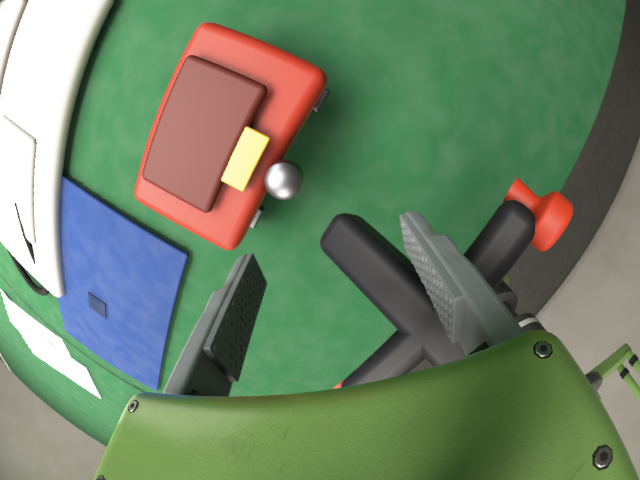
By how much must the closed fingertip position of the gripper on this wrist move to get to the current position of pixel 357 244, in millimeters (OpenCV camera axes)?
(16, -2, 2)

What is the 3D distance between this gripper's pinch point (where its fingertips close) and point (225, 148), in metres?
0.118

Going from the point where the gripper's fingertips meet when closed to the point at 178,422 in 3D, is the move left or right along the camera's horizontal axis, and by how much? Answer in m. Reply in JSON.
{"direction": "left", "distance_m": 0.036}

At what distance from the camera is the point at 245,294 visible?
0.398 feet

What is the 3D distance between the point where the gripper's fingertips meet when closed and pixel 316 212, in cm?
17.8

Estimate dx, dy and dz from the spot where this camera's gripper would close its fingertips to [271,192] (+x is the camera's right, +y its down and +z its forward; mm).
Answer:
(-43, -42, 56)

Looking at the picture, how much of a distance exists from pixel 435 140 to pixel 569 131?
0.259 m

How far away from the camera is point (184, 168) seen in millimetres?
195

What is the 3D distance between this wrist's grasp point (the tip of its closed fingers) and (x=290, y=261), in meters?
0.209

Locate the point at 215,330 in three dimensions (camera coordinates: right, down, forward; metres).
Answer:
(-0.040, 0.034, 0.090)

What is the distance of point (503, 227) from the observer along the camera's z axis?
0.099 metres

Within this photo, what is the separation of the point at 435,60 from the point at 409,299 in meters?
0.277

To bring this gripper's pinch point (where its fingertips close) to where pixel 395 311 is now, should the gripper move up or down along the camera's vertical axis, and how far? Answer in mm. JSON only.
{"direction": "down", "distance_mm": 34}

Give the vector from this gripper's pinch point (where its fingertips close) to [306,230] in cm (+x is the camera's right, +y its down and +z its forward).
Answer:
(-2.2, -1.6, 18.4)

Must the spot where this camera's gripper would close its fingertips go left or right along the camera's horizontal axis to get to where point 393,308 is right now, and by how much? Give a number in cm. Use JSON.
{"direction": "right", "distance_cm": 3.4}

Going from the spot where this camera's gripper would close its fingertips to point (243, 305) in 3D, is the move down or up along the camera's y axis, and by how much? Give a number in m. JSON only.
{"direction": "down", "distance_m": 0.026}

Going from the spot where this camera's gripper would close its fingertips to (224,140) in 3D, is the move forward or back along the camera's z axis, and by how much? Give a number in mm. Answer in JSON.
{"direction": "forward", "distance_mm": 40}

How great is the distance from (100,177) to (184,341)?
327mm

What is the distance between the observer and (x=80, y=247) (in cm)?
33.1

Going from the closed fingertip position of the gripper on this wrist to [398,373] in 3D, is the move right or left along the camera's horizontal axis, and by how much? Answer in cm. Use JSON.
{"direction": "right", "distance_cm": 3.9}
